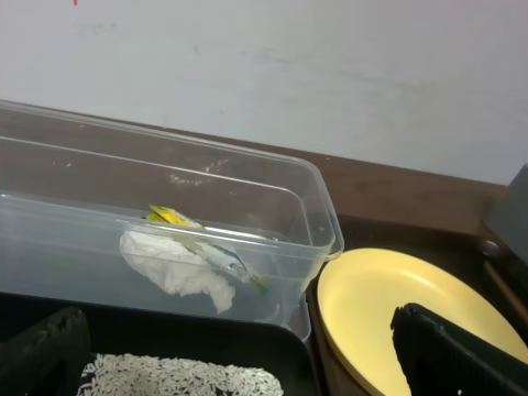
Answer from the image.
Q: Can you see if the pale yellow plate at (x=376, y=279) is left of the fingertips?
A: Nope.
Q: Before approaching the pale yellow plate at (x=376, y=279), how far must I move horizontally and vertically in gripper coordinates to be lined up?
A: It's 142 millimetres right and 165 millimetres down.
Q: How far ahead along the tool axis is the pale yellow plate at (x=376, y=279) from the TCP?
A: Something like 223 millimetres.
